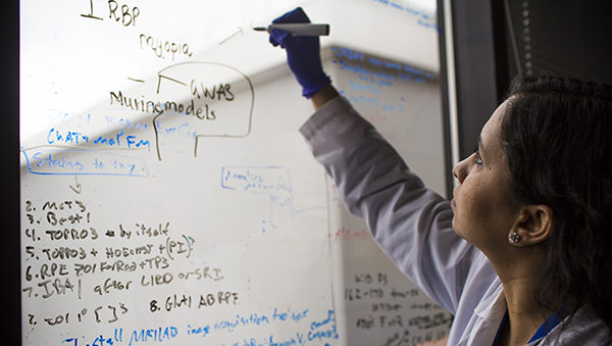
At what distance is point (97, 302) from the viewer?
2.62ft

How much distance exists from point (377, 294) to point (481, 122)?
2.02 feet

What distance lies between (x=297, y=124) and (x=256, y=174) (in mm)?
183

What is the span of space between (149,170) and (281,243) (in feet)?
1.16

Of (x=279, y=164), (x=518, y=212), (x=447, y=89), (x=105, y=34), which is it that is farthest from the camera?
(x=447, y=89)

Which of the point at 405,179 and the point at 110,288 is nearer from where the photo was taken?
the point at 110,288

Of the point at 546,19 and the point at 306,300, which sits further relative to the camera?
the point at 546,19

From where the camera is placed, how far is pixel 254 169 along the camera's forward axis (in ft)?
3.33

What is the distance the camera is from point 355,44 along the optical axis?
47.8 inches

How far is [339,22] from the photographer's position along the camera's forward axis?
1179 mm

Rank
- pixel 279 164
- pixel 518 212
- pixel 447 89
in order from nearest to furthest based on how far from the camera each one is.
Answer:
pixel 518 212
pixel 279 164
pixel 447 89

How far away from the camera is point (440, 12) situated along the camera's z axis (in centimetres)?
137

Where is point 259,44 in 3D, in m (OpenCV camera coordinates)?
(-0.11, -0.31, 1.03)

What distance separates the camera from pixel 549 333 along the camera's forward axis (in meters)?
0.68

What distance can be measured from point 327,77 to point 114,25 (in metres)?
0.50

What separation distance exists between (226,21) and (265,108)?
218 mm

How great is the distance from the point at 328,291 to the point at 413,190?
0.34 m

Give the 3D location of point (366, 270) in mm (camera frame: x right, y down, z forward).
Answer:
(171, 276, 1201)

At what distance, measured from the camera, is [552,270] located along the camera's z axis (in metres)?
0.66

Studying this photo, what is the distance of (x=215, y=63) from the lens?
3.17 feet

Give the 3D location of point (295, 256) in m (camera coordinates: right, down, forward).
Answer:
(-0.03, 0.21, 1.06)

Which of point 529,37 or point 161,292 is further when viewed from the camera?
point 529,37

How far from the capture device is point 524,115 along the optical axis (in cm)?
69
